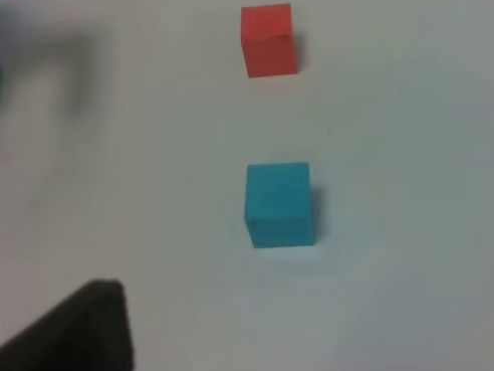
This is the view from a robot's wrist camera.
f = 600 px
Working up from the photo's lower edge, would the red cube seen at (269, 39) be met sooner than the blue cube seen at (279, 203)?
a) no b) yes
a
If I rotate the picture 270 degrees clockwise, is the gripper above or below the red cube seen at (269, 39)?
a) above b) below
a
